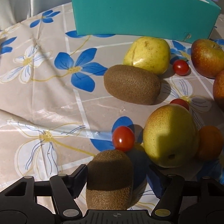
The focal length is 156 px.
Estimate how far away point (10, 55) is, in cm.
24.9
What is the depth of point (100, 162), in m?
0.137
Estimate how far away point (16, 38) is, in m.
0.277
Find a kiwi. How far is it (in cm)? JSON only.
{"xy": [110, 180], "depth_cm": 12.8}
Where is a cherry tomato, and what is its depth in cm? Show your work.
Location: (123, 138)
Edge pixels: (112, 139), (135, 139)
Size in pixels = 135 - 112 = 23 px
Actual size ≈ 2.4 cm
Depth = focal length · actual size / size in pixels = 156 · 2.4 / 23 = 16.3 cm
